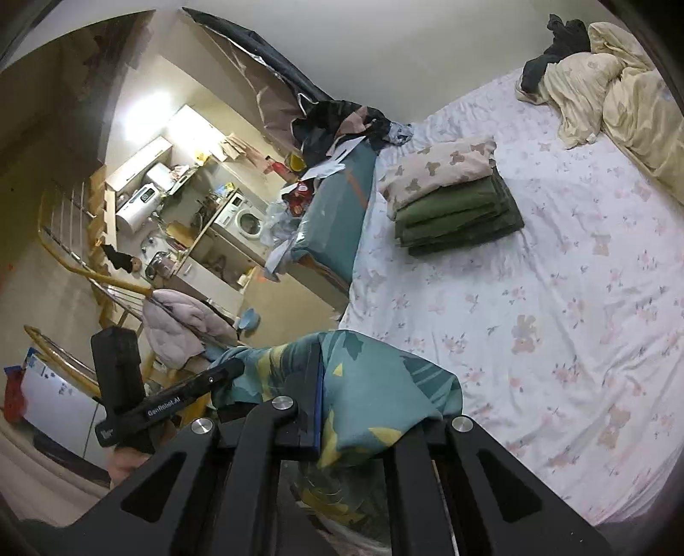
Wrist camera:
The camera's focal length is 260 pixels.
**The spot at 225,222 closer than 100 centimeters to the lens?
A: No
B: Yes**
A

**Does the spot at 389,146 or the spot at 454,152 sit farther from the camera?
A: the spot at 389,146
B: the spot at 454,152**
A

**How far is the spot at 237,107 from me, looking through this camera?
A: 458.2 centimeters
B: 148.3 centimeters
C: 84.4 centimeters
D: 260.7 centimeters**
B

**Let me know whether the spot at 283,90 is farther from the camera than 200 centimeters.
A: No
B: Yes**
A

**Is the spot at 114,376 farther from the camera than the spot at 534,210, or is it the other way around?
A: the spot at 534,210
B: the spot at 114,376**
A

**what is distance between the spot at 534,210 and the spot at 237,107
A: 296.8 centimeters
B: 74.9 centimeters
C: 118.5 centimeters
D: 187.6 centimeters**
D

